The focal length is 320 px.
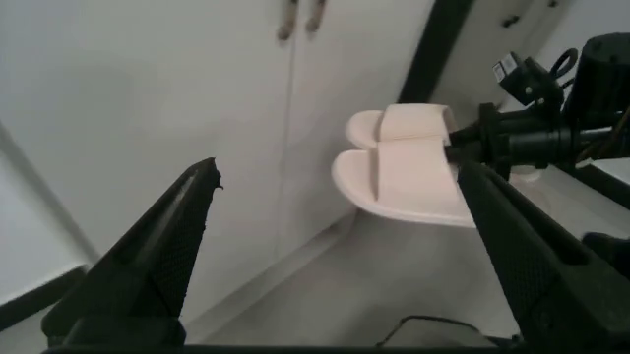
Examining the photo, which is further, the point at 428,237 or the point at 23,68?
the point at 428,237

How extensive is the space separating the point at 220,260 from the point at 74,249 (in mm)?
212

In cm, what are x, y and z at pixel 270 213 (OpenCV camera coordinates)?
(-6.3, 4.9, 48.2)

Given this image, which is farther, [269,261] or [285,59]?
[269,261]

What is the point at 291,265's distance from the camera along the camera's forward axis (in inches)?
27.48

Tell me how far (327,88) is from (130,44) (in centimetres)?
24.4

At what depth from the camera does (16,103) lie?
0.188 metres

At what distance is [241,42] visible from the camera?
11.15 inches

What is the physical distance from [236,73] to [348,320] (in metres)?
0.690

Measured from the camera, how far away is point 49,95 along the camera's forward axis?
0.198 metres

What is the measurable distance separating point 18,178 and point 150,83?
0.107 meters

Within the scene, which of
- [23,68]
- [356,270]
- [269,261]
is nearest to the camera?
[23,68]

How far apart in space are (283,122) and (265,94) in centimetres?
5.4

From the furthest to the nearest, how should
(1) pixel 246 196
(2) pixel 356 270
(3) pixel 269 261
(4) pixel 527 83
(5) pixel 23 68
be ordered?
(2) pixel 356 270 > (3) pixel 269 261 > (1) pixel 246 196 > (4) pixel 527 83 > (5) pixel 23 68

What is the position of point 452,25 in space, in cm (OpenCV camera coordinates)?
(20.9, -23.4, 47.1)

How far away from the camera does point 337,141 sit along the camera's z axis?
504mm

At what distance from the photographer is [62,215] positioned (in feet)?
0.799

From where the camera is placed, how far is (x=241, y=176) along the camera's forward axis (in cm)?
38.2

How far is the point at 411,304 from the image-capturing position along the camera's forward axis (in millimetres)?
849

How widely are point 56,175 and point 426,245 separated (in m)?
0.943

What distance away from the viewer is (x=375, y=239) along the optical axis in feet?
3.160

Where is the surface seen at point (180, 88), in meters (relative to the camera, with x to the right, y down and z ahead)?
(-0.109, -0.077, 0.263)
